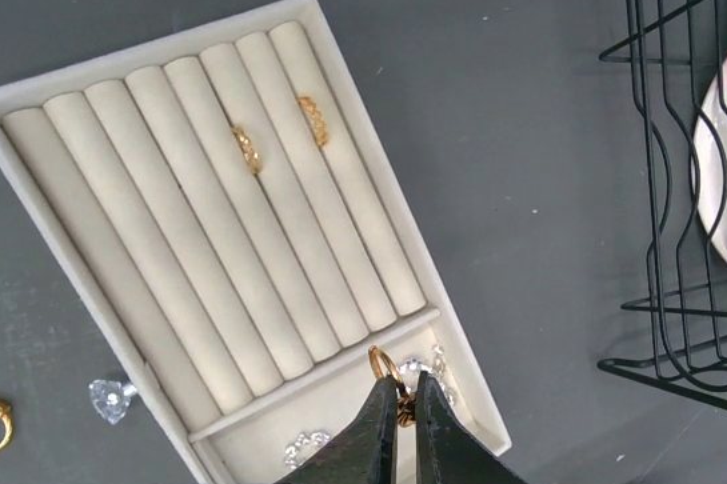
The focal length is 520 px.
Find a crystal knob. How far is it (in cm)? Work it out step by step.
Position in the image: (110, 395)
Edges: (97, 380), (126, 410)
Apparent size = √((126 - 97)² + (410 - 380)²) = 42 px
Real size ≈ 1.6 cm
Depth = focal length × real size / apparent size = 520 × 1.6 / 42 = 19.8 cm
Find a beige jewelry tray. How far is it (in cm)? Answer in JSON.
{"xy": [238, 451], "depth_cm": 23.9}
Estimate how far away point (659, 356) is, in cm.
33.4
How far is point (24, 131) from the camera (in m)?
0.190
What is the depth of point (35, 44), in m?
0.201
